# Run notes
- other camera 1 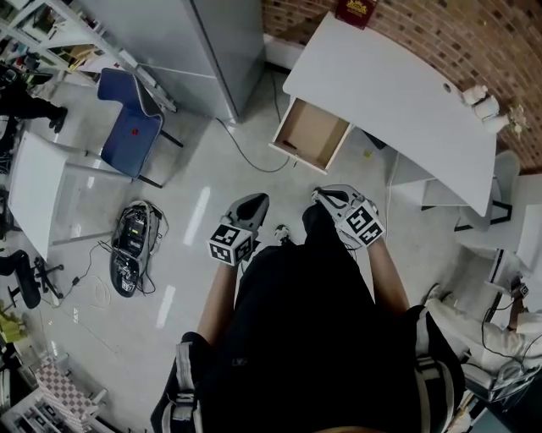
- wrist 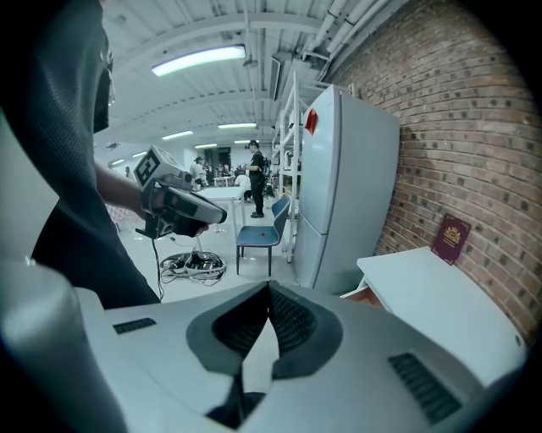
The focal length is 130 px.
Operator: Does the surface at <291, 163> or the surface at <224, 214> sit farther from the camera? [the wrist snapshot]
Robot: The surface at <291, 163>
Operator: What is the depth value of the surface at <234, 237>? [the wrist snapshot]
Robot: 1.40 meters
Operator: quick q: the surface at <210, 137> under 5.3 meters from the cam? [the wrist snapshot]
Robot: Yes
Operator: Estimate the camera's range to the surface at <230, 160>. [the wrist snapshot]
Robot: 4.11 meters
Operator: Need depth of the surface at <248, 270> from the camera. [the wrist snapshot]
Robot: 1.32 meters
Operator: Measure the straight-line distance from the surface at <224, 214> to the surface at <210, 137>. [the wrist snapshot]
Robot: 4.88 meters
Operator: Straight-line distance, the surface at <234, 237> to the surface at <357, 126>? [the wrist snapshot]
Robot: 1.42 meters
